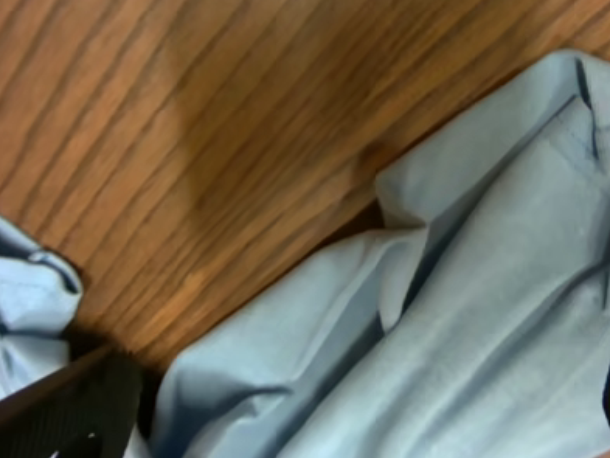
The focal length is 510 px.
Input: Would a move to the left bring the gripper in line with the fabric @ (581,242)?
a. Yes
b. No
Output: b.
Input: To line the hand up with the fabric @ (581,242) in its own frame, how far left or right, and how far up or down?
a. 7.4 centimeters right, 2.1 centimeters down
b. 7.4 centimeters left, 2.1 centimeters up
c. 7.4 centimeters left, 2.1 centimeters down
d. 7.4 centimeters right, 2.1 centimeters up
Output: a.
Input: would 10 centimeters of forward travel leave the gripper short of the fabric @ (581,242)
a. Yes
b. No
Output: b.
